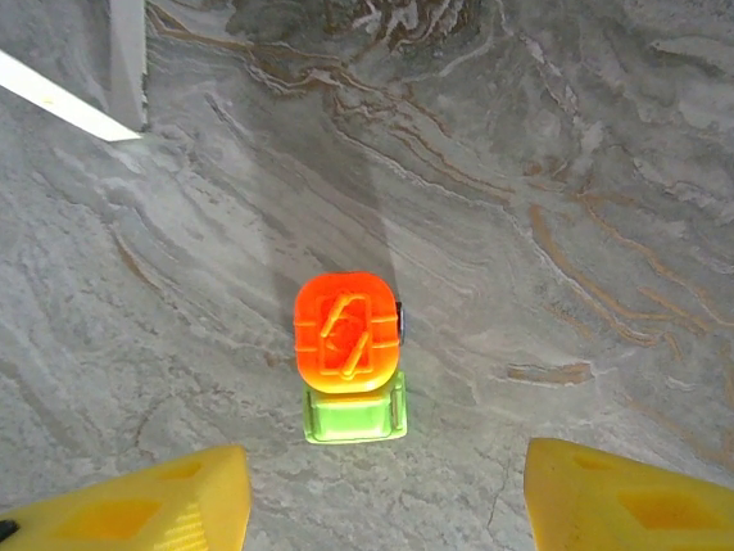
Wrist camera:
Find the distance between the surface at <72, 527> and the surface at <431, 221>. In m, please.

0.116 m

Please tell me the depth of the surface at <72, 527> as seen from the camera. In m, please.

0.067 m

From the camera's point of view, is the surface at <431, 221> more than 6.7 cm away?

Yes

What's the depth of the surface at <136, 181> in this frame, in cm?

16.8 cm

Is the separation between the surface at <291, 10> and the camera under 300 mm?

Yes

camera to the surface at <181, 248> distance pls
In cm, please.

16.4 cm

